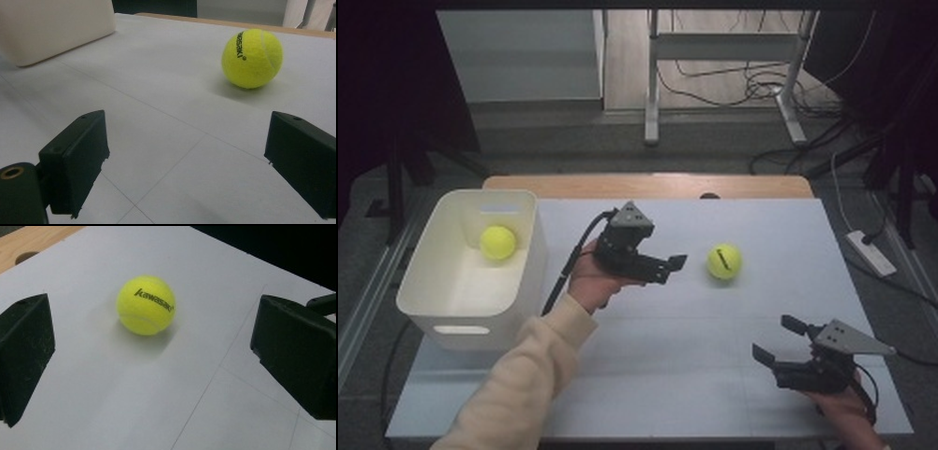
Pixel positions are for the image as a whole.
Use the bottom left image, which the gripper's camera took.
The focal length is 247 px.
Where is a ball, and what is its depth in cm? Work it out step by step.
Location: (147, 306)
Edges: (145, 275), (145, 335)
Apparent span = 335 − 275 = 60 px
Actual span ≈ 6.5 cm
Distance = focal length × actual span ÷ apparent span = 247 × 6.5 ÷ 60 = 26.8 cm
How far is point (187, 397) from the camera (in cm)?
25.5
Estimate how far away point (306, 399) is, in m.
0.075
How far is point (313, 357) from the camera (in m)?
0.072
